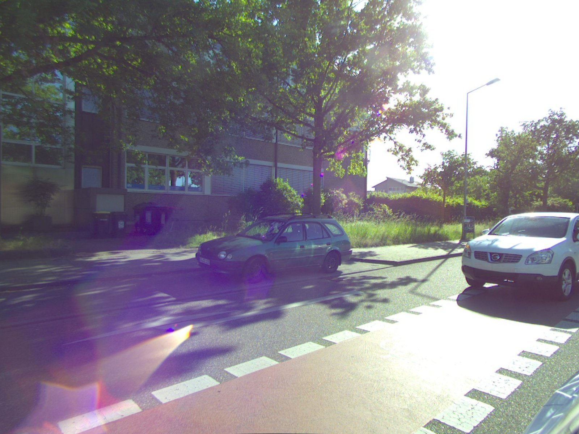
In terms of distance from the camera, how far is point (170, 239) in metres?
12.9

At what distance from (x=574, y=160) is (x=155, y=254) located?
41.6 meters

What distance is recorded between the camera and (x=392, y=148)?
19091 millimetres

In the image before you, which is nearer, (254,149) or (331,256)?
(331,256)

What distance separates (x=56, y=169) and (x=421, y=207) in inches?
947

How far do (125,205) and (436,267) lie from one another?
1532cm

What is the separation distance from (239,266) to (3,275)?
4657 mm

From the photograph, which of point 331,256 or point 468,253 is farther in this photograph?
point 331,256

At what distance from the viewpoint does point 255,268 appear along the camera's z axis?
304 inches

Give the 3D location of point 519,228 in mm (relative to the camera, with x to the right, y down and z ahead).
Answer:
(5528, 259, 8804)

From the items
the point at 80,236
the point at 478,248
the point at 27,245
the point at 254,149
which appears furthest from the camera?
the point at 254,149

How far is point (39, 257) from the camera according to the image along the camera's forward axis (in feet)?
28.6

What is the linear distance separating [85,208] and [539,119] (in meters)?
45.8

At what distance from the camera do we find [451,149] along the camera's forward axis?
2426 cm

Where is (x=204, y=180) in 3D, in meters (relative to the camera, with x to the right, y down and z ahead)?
(-5.20, -2.14, 21.78)

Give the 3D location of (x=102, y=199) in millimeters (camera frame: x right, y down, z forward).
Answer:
(-7783, -693, 14776)

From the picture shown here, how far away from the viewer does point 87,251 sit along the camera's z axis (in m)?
10.1

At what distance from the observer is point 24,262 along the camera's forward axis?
8.21 metres

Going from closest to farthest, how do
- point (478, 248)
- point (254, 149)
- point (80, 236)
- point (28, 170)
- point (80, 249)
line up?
point (478, 248) < point (80, 249) < point (80, 236) < point (28, 170) < point (254, 149)

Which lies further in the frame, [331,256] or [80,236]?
[80,236]

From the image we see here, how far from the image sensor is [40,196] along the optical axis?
14119 mm

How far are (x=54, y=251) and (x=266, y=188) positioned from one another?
1066 centimetres

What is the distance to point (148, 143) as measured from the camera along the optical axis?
63.2ft
